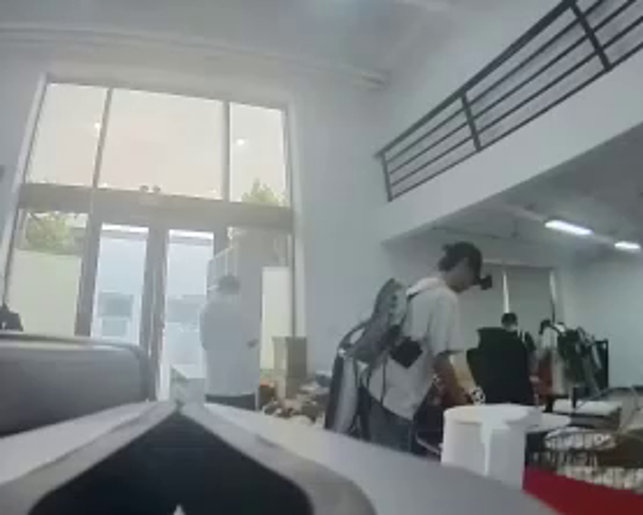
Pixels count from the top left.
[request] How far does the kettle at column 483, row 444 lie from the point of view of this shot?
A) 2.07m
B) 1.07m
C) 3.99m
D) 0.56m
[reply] D) 0.56m
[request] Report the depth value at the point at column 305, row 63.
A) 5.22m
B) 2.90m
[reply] A) 5.22m
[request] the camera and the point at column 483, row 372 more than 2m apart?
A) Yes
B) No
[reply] A) Yes
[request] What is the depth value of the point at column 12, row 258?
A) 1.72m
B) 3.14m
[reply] B) 3.14m
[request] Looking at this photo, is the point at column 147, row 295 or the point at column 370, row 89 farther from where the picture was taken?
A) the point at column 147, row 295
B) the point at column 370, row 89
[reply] B) the point at column 370, row 89
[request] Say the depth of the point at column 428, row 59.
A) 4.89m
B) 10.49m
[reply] A) 4.89m
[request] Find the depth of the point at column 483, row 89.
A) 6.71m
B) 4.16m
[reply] B) 4.16m
